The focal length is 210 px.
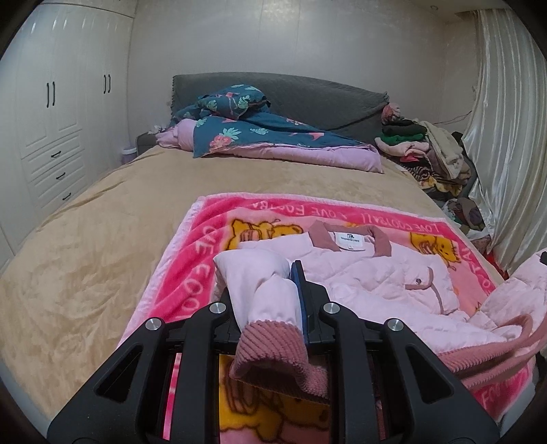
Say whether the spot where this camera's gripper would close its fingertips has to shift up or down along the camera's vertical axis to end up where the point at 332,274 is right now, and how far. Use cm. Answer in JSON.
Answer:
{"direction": "down", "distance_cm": 6.9}

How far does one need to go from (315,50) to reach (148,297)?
2.289m

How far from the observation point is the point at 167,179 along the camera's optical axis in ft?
2.872

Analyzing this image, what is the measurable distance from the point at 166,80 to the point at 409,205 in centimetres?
244.0

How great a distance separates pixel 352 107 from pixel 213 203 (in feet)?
5.619

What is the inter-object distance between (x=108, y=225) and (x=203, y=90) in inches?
63.04

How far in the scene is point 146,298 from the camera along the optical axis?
1.128 feet

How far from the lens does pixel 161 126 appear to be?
195.4 centimetres

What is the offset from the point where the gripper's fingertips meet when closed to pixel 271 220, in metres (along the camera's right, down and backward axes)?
(-0.006, -0.026, -0.487)

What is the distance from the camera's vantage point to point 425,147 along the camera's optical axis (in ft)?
4.406

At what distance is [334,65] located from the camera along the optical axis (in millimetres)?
1632

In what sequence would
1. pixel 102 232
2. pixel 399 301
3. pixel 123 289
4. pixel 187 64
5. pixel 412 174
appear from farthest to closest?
pixel 187 64
pixel 412 174
pixel 102 232
pixel 123 289
pixel 399 301

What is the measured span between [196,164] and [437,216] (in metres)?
1.273

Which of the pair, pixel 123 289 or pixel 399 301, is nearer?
pixel 399 301

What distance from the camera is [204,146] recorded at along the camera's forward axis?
117.2cm

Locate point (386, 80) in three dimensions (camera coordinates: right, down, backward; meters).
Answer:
(1.200, -1.455, -1.628)

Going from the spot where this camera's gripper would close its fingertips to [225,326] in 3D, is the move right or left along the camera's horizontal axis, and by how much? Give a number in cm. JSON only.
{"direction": "left", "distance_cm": 1.8}

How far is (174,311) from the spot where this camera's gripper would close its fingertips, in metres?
0.301

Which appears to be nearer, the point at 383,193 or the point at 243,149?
the point at 383,193

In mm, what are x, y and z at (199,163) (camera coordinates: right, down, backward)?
(-406, -296, -1081)

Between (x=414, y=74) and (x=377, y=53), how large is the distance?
0.500 meters

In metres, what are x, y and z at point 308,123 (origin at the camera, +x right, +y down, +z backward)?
(0.318, -0.852, -1.751)

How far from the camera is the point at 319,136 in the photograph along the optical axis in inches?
49.59

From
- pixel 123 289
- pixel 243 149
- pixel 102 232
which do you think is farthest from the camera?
pixel 243 149

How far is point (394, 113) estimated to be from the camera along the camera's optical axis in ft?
5.085

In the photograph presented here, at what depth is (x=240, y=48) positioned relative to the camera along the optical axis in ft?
5.142

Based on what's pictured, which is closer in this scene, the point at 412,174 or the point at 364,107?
the point at 412,174
